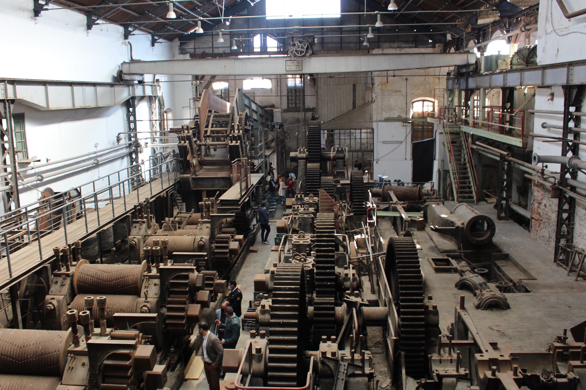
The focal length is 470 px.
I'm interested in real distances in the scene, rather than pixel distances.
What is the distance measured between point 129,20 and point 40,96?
809 centimetres

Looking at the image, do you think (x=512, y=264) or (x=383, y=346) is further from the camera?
(x=512, y=264)

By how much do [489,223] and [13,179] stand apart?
12.3m

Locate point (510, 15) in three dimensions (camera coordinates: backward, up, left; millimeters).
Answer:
(-16391, 6290, -7587)

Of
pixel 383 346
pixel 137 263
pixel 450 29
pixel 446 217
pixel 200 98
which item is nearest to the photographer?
pixel 383 346

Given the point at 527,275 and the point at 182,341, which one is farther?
the point at 527,275

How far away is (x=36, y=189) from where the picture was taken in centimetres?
1318

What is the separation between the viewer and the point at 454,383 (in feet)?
16.6

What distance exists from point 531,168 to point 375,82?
546 inches

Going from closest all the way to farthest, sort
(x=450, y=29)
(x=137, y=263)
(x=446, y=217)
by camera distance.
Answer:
(x=137, y=263)
(x=446, y=217)
(x=450, y=29)

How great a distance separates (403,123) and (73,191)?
17.4 m

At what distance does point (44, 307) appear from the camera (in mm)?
7317

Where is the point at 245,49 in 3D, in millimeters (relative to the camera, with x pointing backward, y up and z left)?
(-26674, 8403, 2765)

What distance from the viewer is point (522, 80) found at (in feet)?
45.0

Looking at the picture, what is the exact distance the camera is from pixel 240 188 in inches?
499

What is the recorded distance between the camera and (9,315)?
8.07 m

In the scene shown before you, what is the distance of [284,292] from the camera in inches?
220

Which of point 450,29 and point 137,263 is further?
point 450,29

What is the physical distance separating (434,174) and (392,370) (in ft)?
59.8

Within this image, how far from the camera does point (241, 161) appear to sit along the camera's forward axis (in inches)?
578

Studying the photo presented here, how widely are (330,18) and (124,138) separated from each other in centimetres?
1358

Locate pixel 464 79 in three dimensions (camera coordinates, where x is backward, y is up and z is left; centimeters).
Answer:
(-1984, 490, -725)

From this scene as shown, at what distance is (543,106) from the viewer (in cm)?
1286
